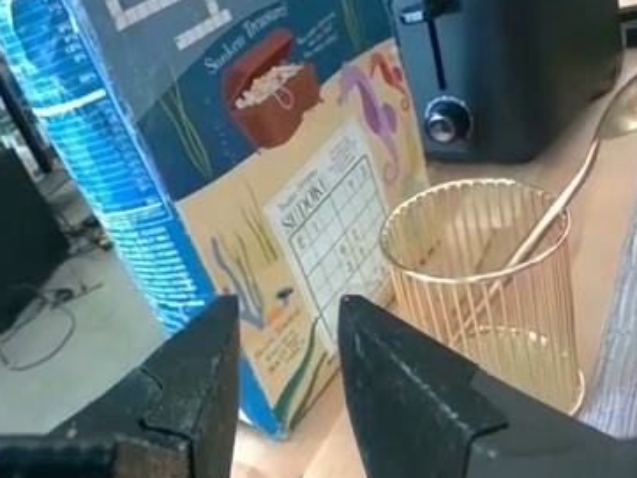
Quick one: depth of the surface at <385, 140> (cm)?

I'd say 35.6 cm.

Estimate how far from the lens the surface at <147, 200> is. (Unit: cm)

I'd say 23.6 cm.

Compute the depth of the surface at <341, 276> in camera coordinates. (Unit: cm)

About 33.2 cm from the camera.

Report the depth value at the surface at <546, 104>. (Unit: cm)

Looks like 46.2 cm.

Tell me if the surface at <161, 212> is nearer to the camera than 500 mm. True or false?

True.

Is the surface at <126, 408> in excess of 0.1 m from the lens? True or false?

False.

